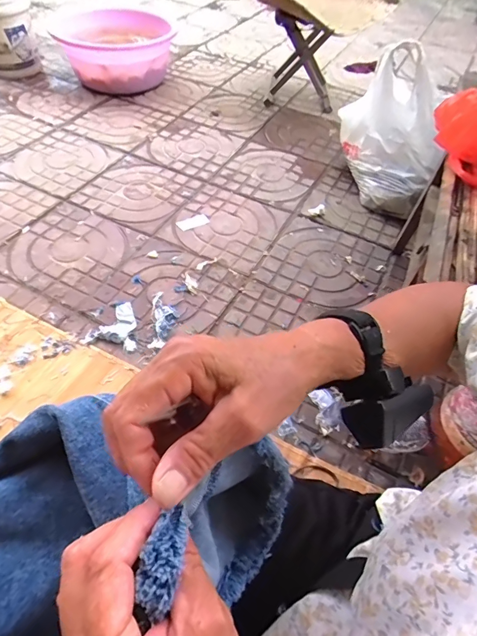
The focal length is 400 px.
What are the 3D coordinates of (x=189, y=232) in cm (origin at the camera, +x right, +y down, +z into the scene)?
(-13.3, -23.4, 108.4)

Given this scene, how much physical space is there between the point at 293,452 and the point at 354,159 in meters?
0.817

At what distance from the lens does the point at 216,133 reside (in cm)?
136.5

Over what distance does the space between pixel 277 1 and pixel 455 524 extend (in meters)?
1.449

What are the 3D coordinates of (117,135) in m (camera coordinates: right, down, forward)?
(-0.424, -0.638, 1.381)

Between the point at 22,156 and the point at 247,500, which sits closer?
the point at 247,500

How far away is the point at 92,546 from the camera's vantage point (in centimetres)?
17.7

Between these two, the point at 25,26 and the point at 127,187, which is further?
the point at 25,26

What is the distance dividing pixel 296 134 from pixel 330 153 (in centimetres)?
14.8

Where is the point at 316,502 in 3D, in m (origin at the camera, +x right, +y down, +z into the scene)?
(0.075, 0.178, 0.380)

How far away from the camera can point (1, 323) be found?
886 millimetres

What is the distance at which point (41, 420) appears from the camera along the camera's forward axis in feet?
0.929

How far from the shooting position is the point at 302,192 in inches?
46.25

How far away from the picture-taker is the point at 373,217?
1095 mm

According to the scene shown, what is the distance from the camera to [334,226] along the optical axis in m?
1.100

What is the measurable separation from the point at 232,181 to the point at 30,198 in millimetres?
599

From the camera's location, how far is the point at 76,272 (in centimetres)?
99.1

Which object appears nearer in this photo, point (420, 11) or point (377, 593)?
point (377, 593)

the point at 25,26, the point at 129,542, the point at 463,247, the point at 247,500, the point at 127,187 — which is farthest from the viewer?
the point at 25,26

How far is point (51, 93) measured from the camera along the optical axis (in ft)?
5.150

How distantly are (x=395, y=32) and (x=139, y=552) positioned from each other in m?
2.025

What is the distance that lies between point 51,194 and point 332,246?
2.748 ft

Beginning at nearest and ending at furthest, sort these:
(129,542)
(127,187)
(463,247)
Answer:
(129,542) < (463,247) < (127,187)
